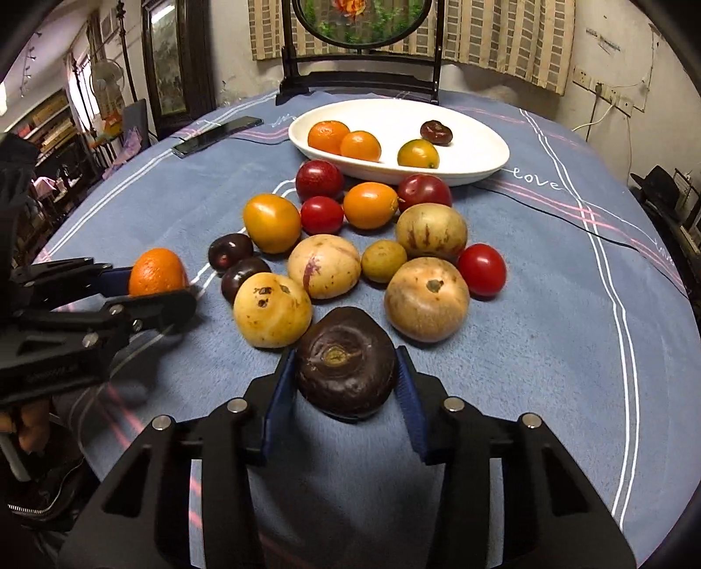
Is it the spot at pixel (377, 74) or the spot at pixel (444, 144) that's closer to the camera? Tell me briefly. I'd say the spot at pixel (444, 144).
How far off is the spot at pixel (298, 455) from the spot at pixel (182, 150)? Tell me briefly. Around 43.7 centimeters, point to point.
Report the depth difference of the spot at pixel (182, 150) with respect to the spot at pixel (242, 412). Tell me briefly. It's 25.7 centimeters farther away.
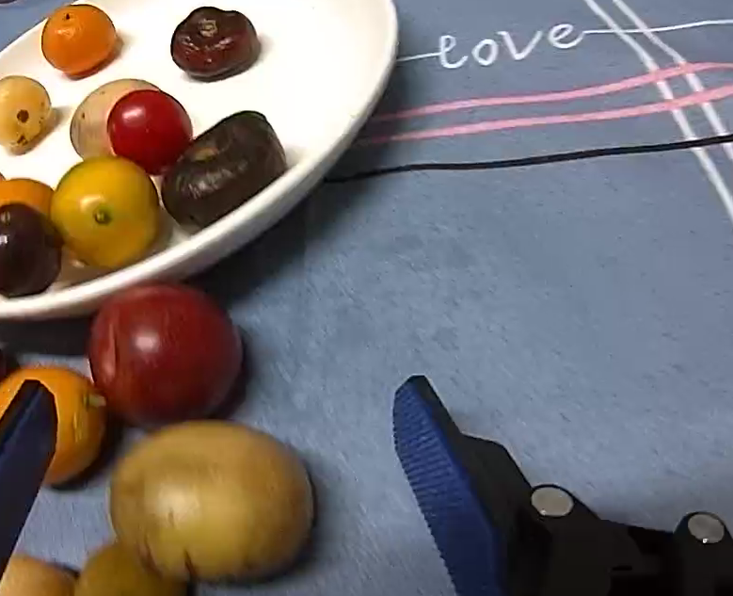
Is it the spot at pixel (19, 488) or the spot at pixel (347, 136) that's closer to the camera? Tell me briefly. I'd say the spot at pixel (19, 488).
How far off is the spot at pixel (483, 184) from the spot at pixel (71, 173)? Tell me briefly. Around 13.5 centimeters, point to point.
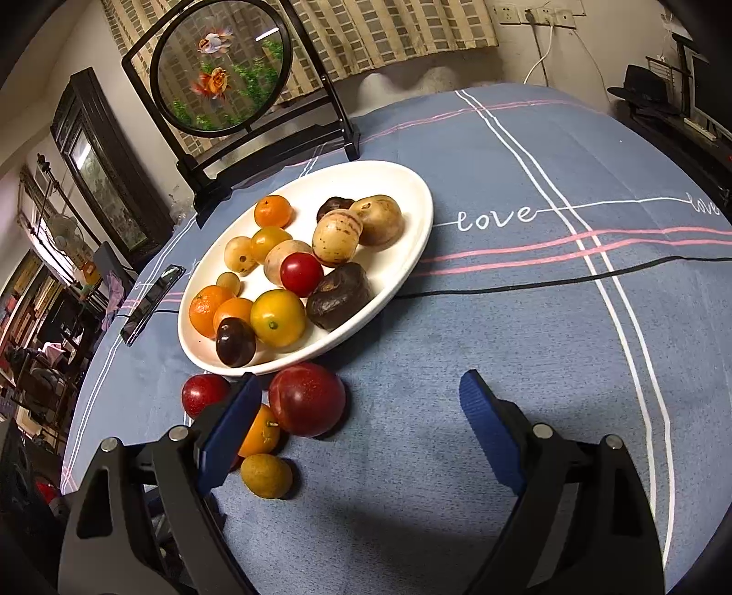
Is it the spot at pixel (422, 386) or the spot at pixel (392, 223) that's closer to the camera? Tell me briefly. I'd say the spot at pixel (422, 386).
How far off is the spot at pixel (509, 145) from the spot at pixel (422, 386)? Tell me briefly. Around 27.5 centimeters, point to point.
